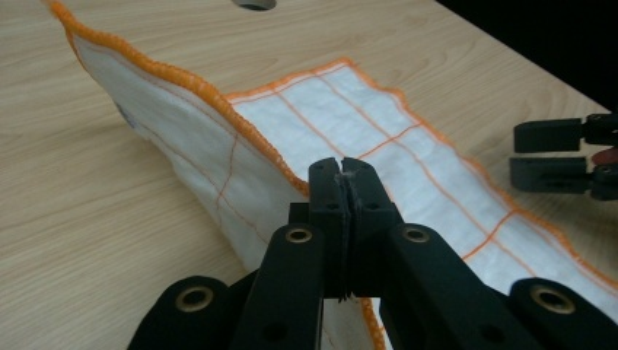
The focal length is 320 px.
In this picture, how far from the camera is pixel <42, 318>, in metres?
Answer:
roughly 0.136 metres
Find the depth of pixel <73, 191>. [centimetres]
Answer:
roughly 17.4 centimetres
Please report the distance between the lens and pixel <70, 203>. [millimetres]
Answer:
roughly 169 millimetres
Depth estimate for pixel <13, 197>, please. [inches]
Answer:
roughly 6.5 inches
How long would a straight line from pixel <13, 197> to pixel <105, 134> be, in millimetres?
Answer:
roughly 57 millimetres
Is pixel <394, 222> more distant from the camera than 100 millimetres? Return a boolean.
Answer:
false
